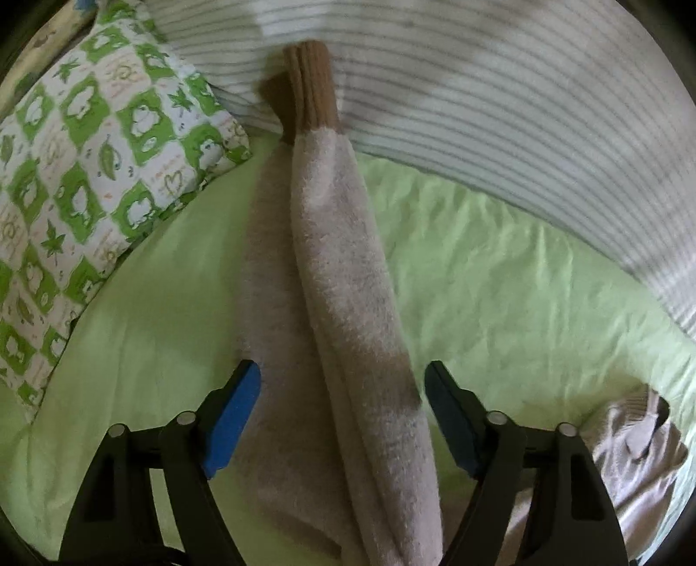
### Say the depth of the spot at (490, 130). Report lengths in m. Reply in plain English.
The spot at (490, 130) appears at a camera distance of 0.124 m.

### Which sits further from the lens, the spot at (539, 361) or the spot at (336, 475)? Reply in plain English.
Of the spot at (336, 475) and the spot at (539, 361), the camera is farther from the spot at (539, 361).

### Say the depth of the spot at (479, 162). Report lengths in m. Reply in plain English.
The spot at (479, 162) lies at roughly 0.149 m from the camera.

